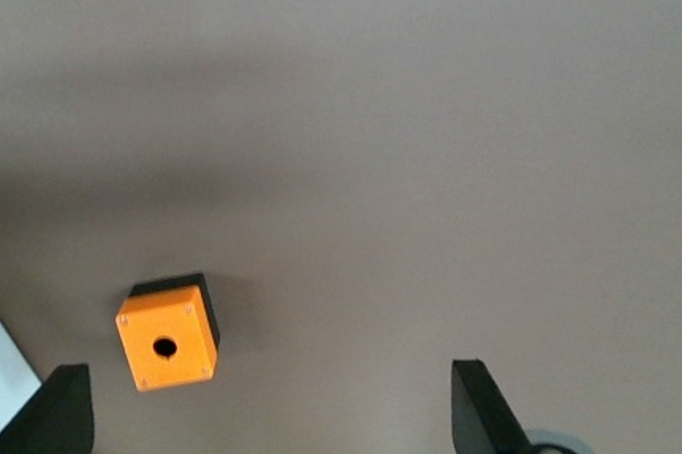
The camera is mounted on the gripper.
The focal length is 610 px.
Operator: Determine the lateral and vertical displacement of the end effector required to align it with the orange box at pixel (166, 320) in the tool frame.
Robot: Left by 11.6 cm; down by 13.8 cm.
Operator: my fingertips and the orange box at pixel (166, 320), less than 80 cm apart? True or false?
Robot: True.
